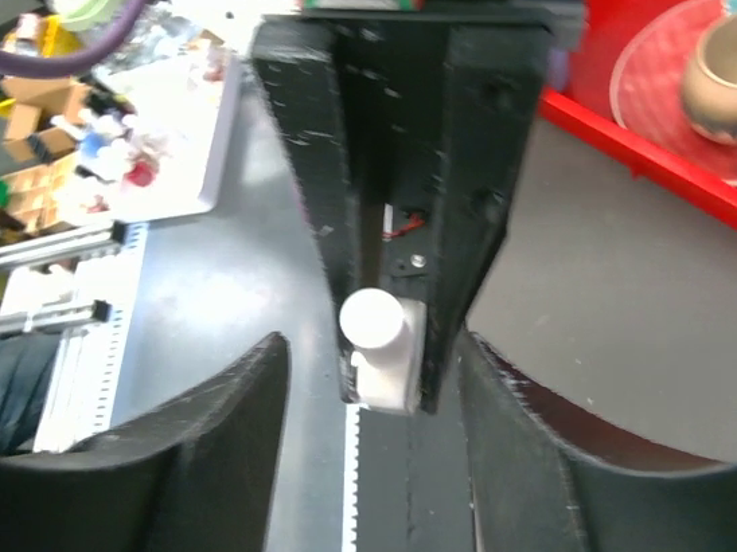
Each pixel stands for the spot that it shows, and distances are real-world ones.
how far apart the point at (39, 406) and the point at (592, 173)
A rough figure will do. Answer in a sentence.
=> The real-world distance between the point at (39, 406) and the point at (592, 173) is approximately 32 inches.
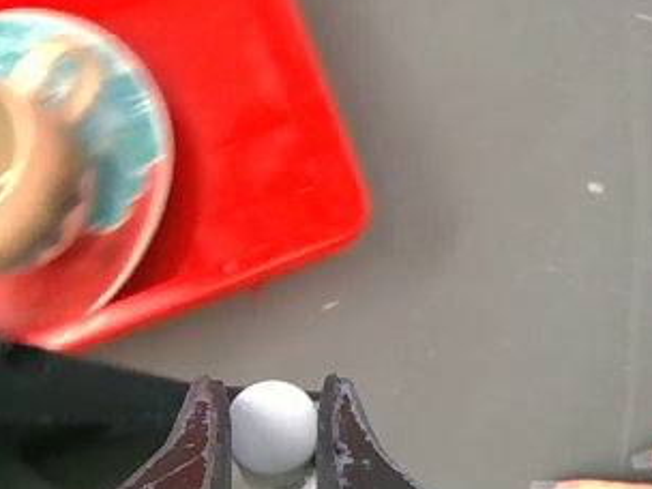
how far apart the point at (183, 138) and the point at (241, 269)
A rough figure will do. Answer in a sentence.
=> The real-world distance between the point at (183, 138) and the point at (241, 269) is approximately 6 inches.
